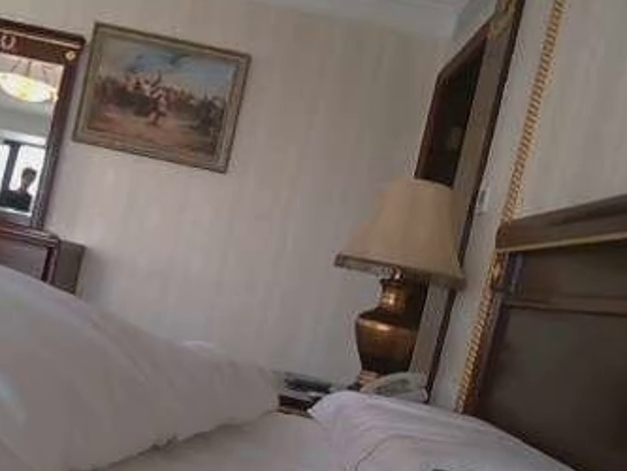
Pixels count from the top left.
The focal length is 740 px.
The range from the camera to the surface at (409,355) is 2.47 m.
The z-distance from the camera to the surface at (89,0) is 3.75 m.
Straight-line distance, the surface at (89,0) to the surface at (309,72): 1.17 m.
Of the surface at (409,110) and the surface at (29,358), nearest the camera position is the surface at (29,358).
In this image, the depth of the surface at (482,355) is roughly 1.96 m.
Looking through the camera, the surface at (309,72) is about 3.82 m away.
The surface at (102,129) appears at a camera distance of 3.70 m.
